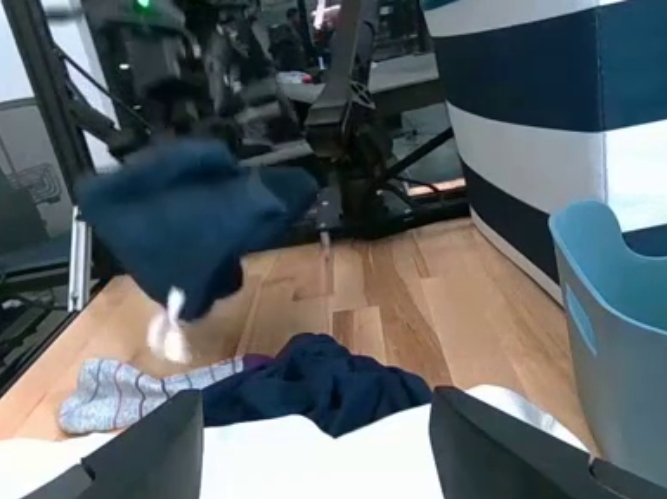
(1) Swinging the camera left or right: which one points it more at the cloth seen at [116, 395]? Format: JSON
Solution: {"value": "left"}
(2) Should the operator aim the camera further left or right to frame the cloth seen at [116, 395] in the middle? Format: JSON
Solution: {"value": "left"}
